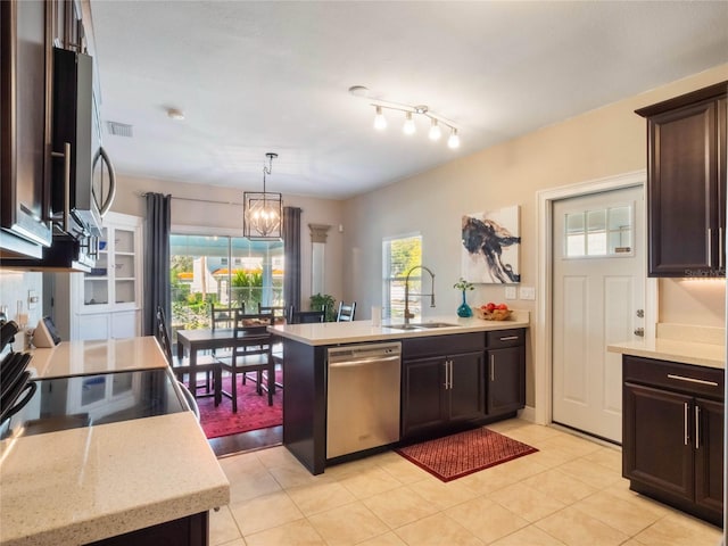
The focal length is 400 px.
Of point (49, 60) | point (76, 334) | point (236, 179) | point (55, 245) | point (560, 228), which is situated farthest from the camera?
point (236, 179)

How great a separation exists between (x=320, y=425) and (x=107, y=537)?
2.10m

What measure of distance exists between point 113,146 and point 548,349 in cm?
477

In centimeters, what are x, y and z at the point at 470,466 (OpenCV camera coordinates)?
(74, 136, 283)

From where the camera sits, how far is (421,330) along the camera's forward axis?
10.5ft

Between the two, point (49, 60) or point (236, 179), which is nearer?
point (49, 60)

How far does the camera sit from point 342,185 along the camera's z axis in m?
6.00

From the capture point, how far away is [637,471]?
244 centimetres

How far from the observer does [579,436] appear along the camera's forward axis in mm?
3412

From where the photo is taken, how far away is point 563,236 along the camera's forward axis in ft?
11.9

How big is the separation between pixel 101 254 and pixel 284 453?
3644mm

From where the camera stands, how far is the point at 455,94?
3.05m

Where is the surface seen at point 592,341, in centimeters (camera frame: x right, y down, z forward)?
(193, 58, 341)

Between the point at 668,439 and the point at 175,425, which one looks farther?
the point at 668,439

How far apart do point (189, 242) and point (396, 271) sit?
3.04m

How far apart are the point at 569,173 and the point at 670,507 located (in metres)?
2.49

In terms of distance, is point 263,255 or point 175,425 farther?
point 263,255

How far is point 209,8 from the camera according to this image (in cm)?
208

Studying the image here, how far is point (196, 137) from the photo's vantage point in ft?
12.9

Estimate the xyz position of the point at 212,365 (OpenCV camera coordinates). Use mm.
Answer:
(-1554, 949, 4137)

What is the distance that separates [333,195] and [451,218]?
100 inches

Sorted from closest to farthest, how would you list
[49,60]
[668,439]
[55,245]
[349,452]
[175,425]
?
[49,60] < [175,425] < [55,245] < [668,439] < [349,452]

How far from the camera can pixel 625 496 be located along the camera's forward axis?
246 centimetres
